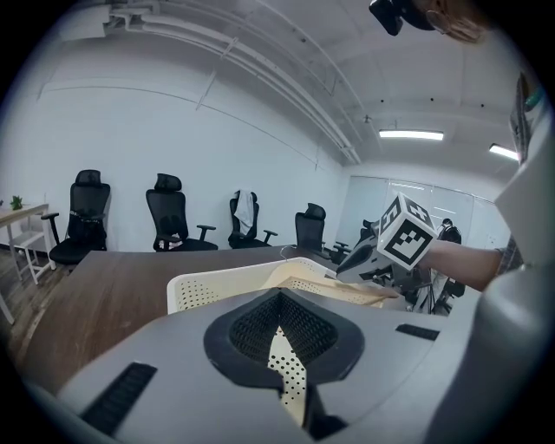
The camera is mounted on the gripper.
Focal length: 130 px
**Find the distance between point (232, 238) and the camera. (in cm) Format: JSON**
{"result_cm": 163}

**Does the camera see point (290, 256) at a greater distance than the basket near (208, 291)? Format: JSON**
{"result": true}

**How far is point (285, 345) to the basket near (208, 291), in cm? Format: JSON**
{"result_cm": 21}

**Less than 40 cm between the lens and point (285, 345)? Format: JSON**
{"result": true}

